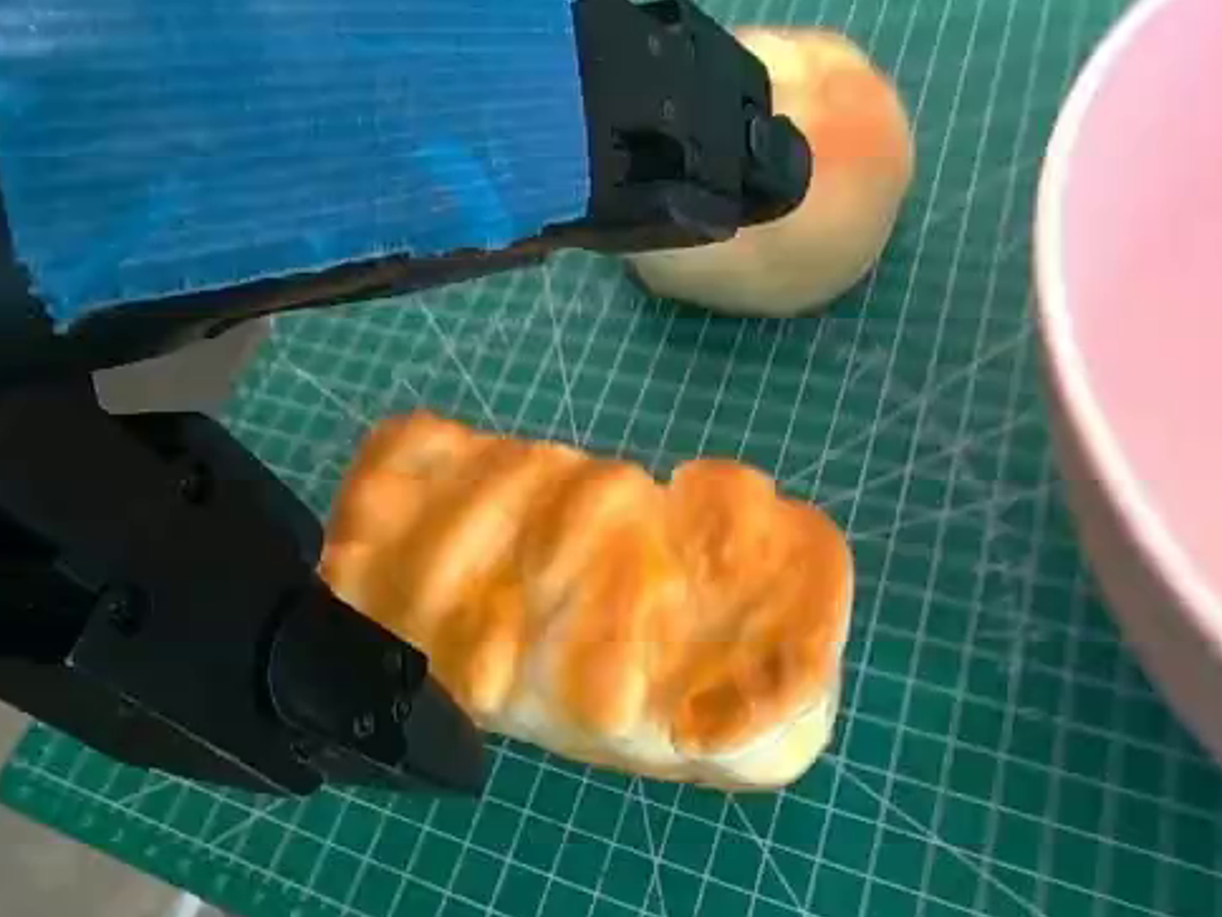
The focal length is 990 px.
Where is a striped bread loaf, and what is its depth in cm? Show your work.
Location: (594, 592)
Edge pixels: (561, 757), (608, 457)
Apparent size = √((608 - 561)² + (757 - 457)²) = 304 px
Physical size ≈ 5.8 cm
Distance = focal length × physical size / apparent size = 990 × 5.8 / 304 = 18.9 cm
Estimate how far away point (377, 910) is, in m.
0.198
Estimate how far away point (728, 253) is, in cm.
23.4
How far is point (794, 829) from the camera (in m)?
0.190
